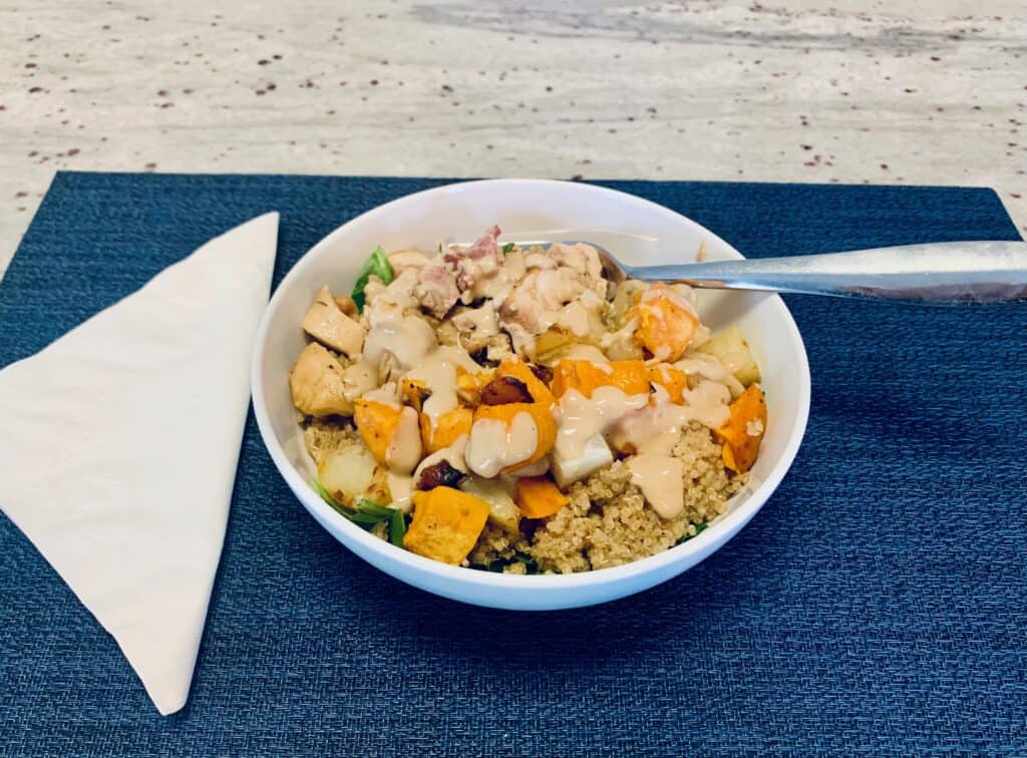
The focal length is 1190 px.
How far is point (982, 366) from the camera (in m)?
0.408
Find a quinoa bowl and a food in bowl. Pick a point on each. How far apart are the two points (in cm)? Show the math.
Quinoa bowl: at (581, 492), depth ≈ 33.2 cm
Food in bowl: at (523, 408), depth ≈ 32.3 cm
Offset across the image ≈ 2.9 cm
Depth offset = 33.2 − 32.3 = 0.9 cm
Total distance = √(offset across the image² + depth offset²) = √(2.9² + 0.9²) = 3.0 cm
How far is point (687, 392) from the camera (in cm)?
34.8
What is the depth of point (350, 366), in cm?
36.2
